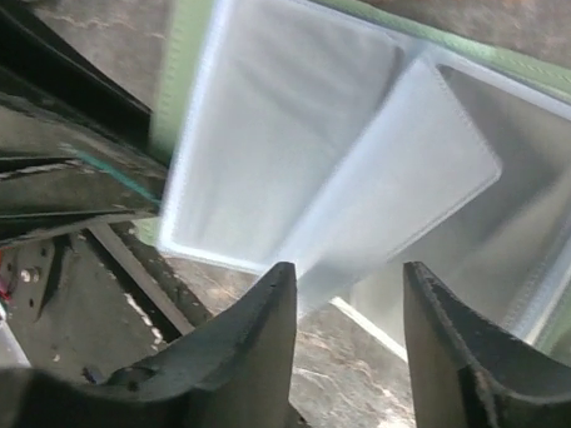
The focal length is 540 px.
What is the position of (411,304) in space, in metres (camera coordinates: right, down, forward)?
(0.031, 0.022, 0.129)

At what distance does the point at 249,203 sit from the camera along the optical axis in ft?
0.542

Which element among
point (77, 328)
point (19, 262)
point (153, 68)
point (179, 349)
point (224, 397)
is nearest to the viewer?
point (224, 397)

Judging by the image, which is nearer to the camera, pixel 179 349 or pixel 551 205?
pixel 179 349

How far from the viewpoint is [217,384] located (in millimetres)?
70

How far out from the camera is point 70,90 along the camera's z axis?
6.95 inches

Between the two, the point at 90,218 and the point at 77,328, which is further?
the point at 77,328

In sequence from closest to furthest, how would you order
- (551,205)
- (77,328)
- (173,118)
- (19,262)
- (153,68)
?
(551,205) < (173,118) < (153,68) < (77,328) < (19,262)

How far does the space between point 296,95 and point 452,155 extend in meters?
0.048

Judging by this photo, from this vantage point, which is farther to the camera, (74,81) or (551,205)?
(74,81)

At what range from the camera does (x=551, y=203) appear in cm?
14.6

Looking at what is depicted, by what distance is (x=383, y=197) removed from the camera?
141mm

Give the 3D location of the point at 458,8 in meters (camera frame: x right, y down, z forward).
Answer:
(0.055, -0.065, 0.165)

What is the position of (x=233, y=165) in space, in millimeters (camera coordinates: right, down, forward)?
(-15, -14, 161)

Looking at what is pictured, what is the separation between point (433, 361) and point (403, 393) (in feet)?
0.329

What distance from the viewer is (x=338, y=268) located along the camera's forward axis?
0.493 feet

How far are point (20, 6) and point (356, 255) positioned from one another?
0.130 meters

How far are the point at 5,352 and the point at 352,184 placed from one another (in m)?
0.367

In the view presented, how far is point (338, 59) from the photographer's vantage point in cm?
15.3

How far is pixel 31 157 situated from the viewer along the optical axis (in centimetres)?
17.1

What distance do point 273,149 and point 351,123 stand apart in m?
0.024

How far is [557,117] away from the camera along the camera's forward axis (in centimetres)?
14.4

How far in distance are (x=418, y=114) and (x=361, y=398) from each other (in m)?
0.112
